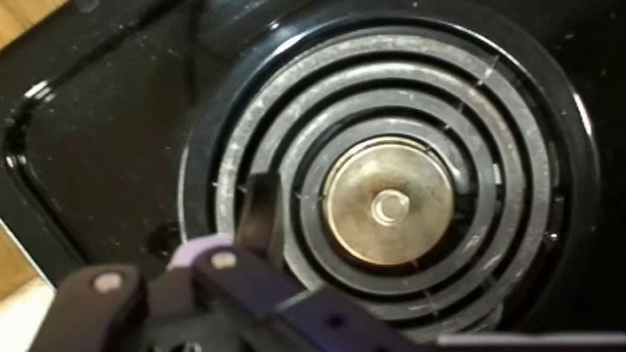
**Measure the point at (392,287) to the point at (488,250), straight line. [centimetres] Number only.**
4.5

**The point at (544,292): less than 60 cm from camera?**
yes

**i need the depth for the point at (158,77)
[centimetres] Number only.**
28.4

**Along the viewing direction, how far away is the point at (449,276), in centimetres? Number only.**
28.9

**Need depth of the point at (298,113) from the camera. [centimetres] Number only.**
27.5

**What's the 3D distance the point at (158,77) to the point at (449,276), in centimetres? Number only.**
15.5

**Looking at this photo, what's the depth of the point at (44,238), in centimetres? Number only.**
29.0

